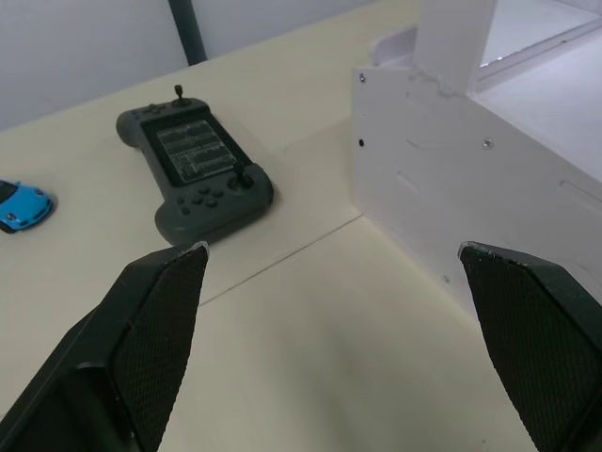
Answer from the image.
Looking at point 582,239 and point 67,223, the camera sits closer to point 582,239.
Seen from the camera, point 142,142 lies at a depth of 13.2 inches.
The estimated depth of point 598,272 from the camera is 5.6 inches.
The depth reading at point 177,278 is 3.1 inches.
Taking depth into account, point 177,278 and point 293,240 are 8.2 inches apart.
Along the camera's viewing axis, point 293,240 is 11.3 inches out.
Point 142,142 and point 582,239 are 12.9 inches apart.
